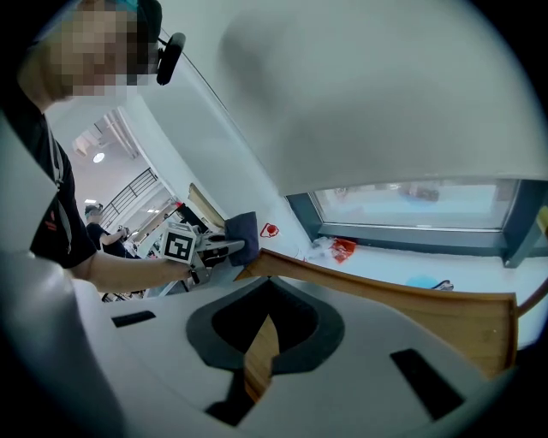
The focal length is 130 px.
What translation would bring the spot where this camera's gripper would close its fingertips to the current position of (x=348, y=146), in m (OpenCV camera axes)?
(0.172, -0.202, 0.134)

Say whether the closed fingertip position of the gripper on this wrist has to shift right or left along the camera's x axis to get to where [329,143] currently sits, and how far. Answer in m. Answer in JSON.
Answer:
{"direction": "right", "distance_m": 0.138}

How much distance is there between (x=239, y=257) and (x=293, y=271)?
15.4cm

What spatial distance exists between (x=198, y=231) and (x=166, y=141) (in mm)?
329

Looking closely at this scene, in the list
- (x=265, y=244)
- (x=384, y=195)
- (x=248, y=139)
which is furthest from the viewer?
(x=384, y=195)

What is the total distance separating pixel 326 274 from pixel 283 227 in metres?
0.33

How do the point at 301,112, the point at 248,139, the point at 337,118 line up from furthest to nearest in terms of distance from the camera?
the point at 248,139, the point at 301,112, the point at 337,118

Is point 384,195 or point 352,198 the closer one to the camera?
point 384,195

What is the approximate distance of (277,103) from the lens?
0.27 meters

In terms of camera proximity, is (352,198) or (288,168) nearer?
(288,168)

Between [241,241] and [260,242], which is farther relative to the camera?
[260,242]

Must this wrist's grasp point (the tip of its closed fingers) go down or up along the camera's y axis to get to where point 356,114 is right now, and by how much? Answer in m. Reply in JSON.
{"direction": "up", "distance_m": 0.246}

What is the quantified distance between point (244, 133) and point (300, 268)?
1.547 feet

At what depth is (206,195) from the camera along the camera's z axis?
1.367 ft

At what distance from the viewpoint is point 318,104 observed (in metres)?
0.22

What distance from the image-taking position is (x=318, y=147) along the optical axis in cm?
28.9

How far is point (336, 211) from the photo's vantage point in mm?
724

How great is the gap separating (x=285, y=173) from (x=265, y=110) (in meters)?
0.20

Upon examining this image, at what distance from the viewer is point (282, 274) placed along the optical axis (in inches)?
13.24

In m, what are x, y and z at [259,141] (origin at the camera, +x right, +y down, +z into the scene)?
(-0.043, -0.243, 0.395)

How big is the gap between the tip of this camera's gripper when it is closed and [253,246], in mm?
262

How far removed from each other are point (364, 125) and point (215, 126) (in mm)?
450

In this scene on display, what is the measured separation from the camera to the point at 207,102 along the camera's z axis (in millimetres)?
355

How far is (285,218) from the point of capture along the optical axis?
0.58 m

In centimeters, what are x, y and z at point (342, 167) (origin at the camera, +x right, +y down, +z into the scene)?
(16.9, -11.6, 28.2)

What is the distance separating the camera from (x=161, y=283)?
0.21 m

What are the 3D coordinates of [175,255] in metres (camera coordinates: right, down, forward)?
(-0.201, 0.084, 0.223)
